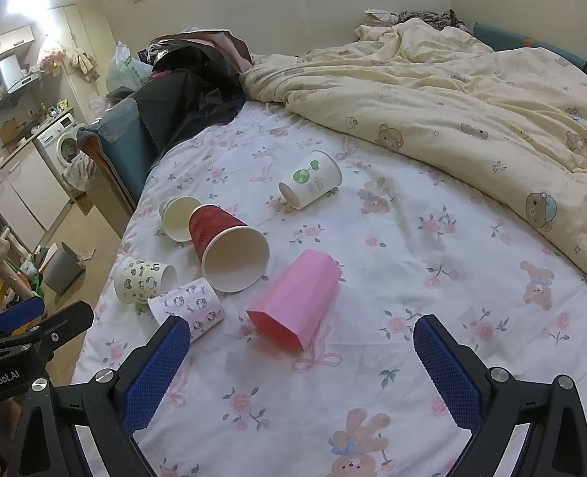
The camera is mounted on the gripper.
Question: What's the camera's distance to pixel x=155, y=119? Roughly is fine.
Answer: 62 cm.

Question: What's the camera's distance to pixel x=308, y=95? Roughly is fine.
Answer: 60 cm.

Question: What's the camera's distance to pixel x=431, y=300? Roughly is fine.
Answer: 27 cm.

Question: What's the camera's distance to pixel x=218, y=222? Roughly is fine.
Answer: 32 cm.

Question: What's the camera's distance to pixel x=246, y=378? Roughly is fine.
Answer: 25 cm.

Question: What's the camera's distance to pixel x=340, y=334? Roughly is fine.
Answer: 27 cm.

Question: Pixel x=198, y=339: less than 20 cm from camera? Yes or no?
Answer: No.

